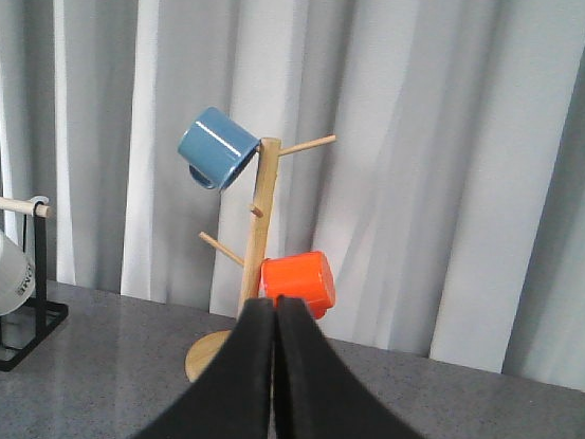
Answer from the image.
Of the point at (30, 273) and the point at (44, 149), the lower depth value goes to the point at (30, 273).
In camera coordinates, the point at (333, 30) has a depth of 0.633 metres.
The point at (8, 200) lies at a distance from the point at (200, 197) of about 0.252 metres.
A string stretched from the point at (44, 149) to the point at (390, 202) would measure 0.484 metres.
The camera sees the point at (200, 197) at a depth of 0.751 metres.
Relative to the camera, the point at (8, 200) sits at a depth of 0.583 metres.
